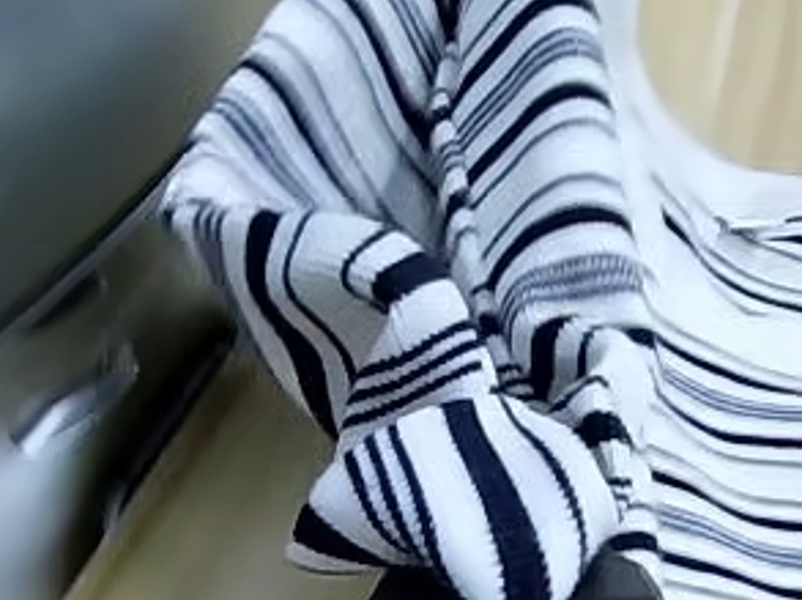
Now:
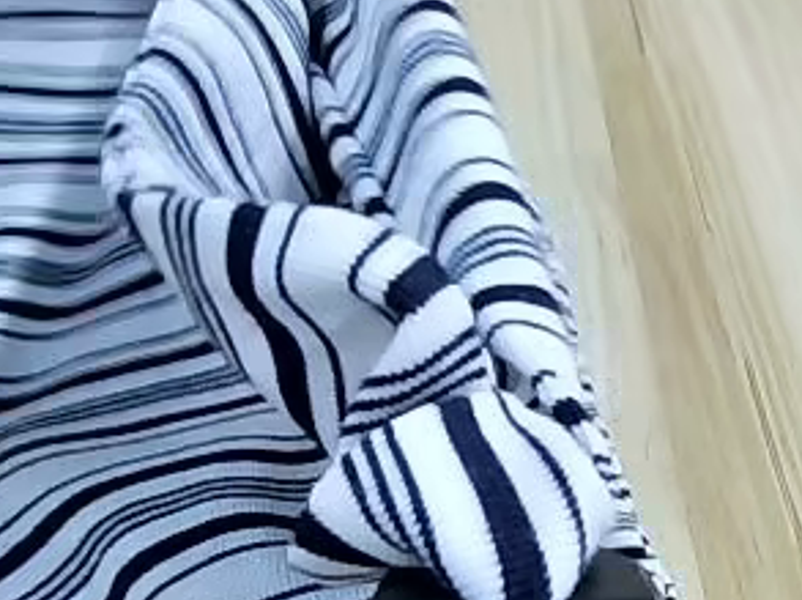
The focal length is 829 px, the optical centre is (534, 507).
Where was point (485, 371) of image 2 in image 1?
on the gripper
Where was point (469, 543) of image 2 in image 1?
moved
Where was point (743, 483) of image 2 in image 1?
out of view
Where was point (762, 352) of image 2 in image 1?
out of view
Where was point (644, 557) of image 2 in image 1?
on the gripper
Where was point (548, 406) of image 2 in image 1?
on the gripper
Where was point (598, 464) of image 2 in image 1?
on the gripper
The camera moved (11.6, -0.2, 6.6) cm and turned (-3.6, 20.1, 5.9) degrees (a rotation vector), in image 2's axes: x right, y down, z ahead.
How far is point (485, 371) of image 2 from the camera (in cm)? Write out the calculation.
In image 1: it moves with the camera, so can't triangulate
Depth by eye ≈ 9.5 cm
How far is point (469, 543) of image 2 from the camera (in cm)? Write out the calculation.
In image 1: it moved, so can't triangulate
Depth by eye ≈ 7.4 cm
